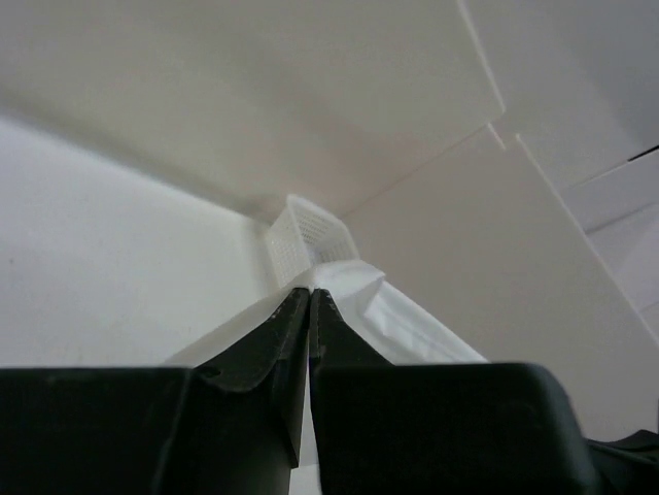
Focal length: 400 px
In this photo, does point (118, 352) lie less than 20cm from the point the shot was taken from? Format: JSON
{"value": false}
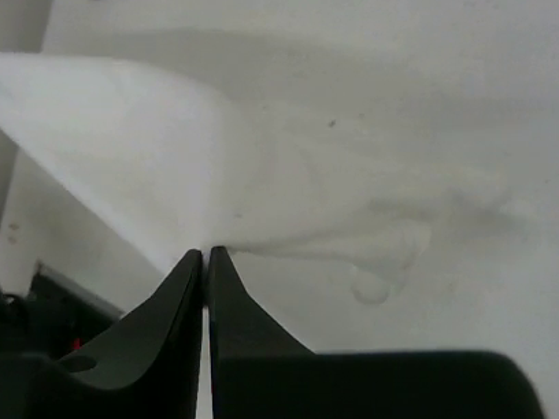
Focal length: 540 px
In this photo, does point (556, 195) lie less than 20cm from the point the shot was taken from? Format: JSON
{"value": false}
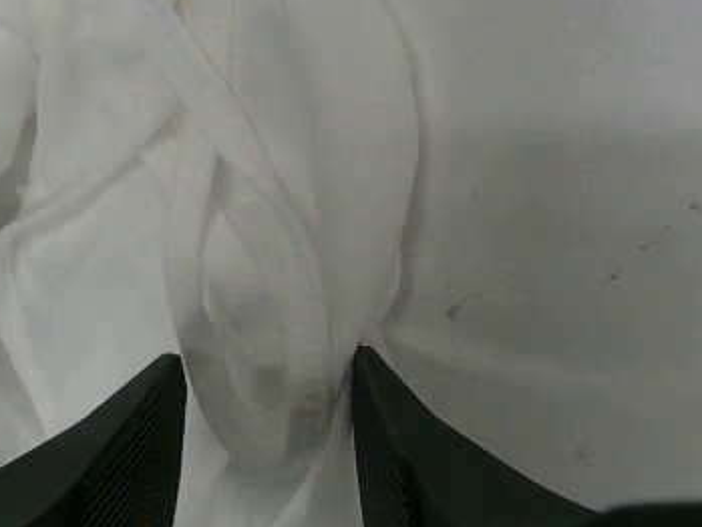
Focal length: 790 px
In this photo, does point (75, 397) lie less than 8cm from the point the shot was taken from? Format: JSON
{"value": false}
